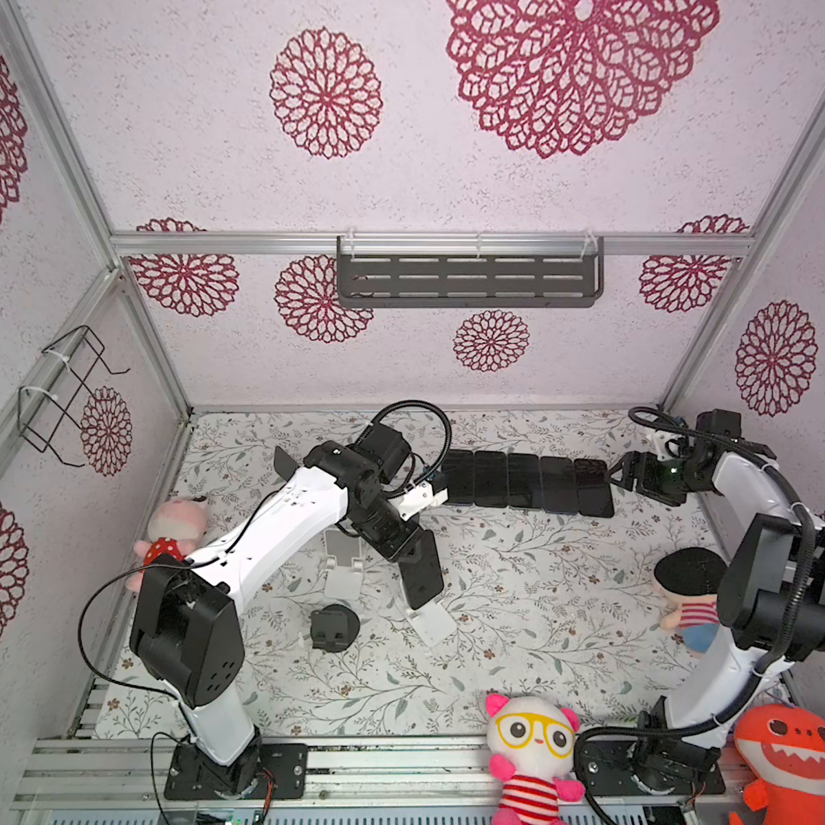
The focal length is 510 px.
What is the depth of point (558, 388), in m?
1.261
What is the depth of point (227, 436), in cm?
118.8
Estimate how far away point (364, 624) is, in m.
0.905
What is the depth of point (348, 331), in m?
1.122
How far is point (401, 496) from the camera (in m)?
0.743
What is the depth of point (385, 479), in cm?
70.0
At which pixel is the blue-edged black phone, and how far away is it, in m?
(559, 482), 1.104 m
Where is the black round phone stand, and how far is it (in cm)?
(336, 628), 85.1 cm
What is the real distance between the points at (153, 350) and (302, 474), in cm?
73.3
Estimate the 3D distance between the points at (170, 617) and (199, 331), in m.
0.787
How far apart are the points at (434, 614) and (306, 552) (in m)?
0.279
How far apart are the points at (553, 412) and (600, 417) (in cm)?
11.3
